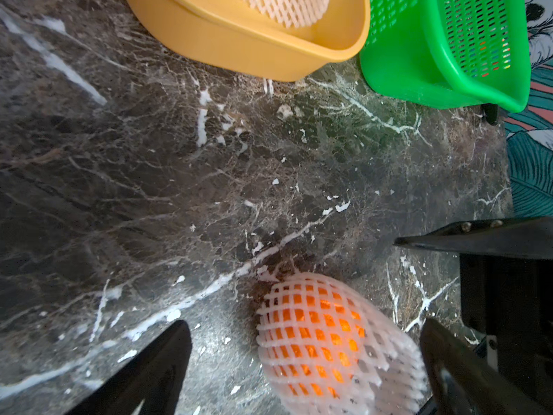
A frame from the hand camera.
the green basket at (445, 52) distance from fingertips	20.2 cm
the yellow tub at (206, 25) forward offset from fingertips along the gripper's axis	8.3 cm
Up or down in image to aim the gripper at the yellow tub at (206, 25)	Up
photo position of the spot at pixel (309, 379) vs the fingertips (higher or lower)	Lower
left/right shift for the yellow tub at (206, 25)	Left: 4.9 cm
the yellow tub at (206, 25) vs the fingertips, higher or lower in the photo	Higher
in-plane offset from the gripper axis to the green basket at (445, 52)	Right: 10.7 cm and up: 9.9 cm
